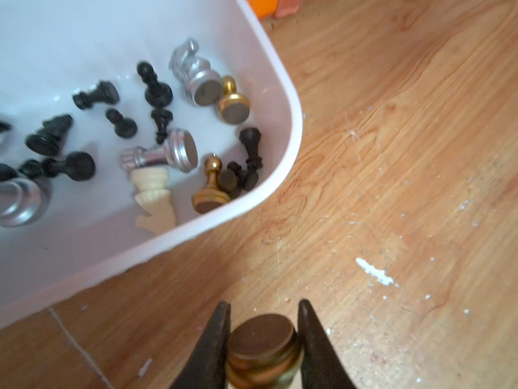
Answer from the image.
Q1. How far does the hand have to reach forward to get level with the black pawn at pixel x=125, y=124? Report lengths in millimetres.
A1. 104 millimetres

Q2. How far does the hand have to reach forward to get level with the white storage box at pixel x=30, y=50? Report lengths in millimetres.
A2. 105 millimetres

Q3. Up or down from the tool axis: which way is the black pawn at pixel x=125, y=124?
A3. up

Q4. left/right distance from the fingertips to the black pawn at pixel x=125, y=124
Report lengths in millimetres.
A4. left: 104 millimetres

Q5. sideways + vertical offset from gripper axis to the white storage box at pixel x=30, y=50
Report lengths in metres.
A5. left: 0.155 metres, up: 0.099 metres

